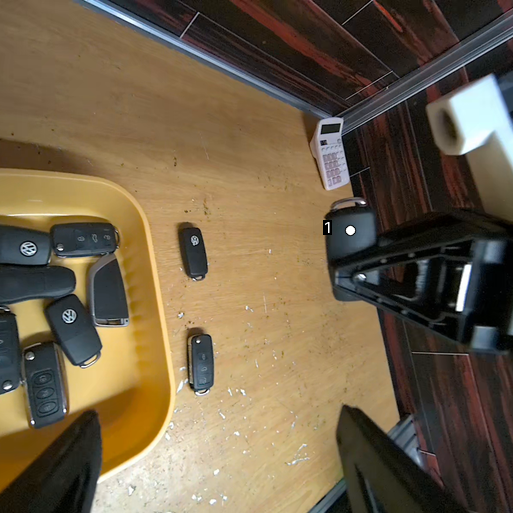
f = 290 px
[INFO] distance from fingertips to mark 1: 14.8 cm
